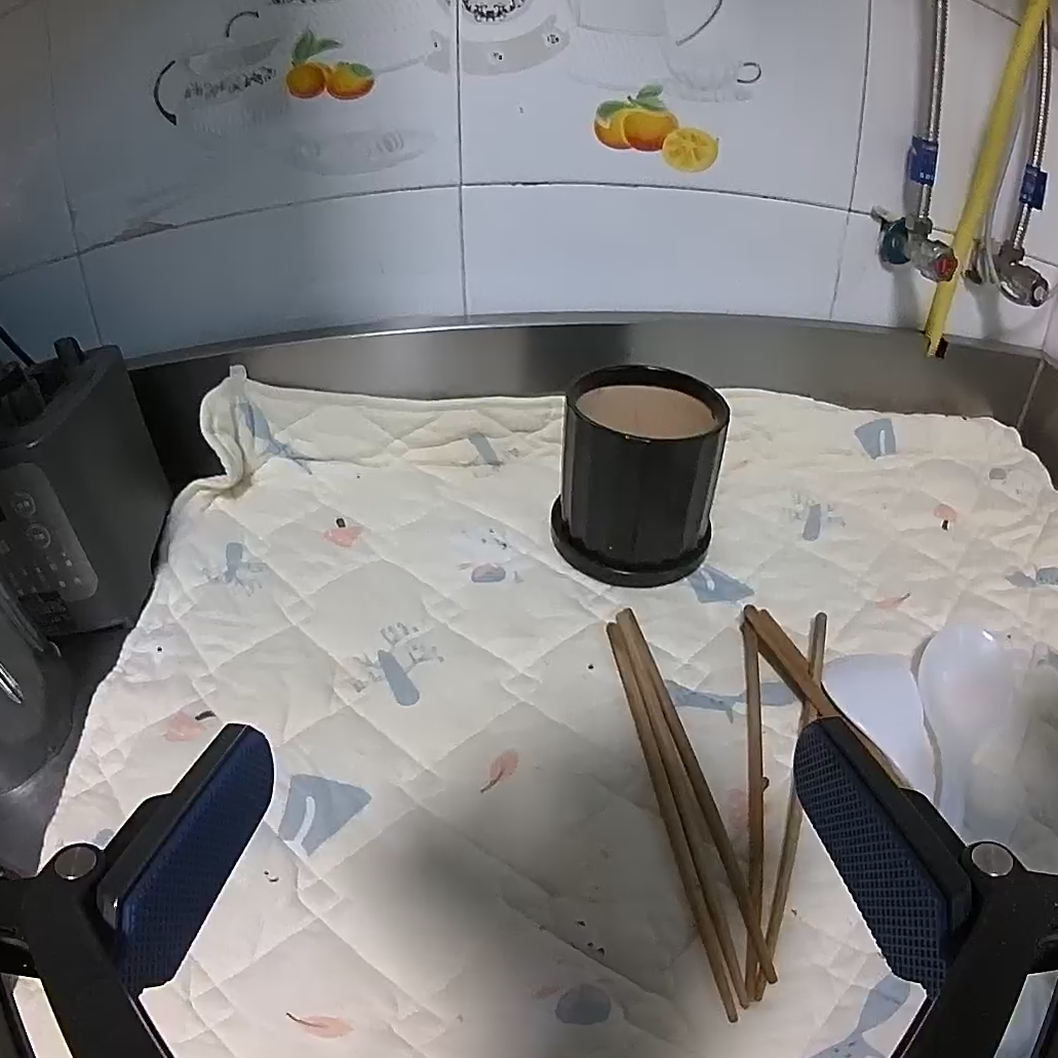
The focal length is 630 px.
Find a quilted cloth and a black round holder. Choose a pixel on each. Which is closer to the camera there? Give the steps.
Quilted cloth: pixel (446, 950), depth ≈ 23.4 cm
Black round holder: pixel (663, 418), depth ≈ 41.3 cm
Depths: 23.4 < 41.3
Answer: quilted cloth
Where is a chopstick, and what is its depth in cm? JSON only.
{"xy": [703, 904], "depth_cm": 24.6}
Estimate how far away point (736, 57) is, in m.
0.359
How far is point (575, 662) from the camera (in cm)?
36.2
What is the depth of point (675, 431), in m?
0.407
